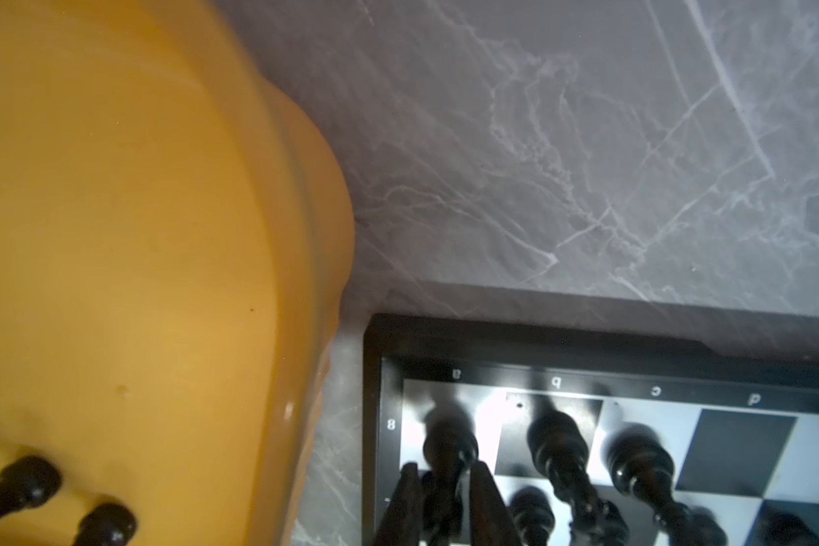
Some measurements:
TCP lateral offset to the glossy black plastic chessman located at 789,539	5 inches to the right
